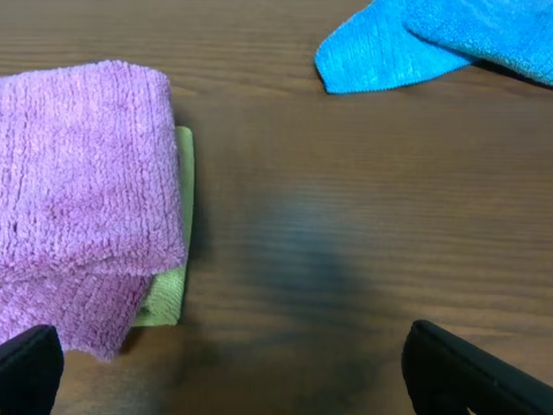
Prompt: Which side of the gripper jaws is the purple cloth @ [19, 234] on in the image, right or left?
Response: left

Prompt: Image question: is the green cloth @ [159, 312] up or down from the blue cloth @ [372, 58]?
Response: down

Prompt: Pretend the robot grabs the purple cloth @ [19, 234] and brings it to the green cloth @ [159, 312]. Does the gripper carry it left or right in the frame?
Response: right

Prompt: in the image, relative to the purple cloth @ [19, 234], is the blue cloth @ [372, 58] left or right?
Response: right

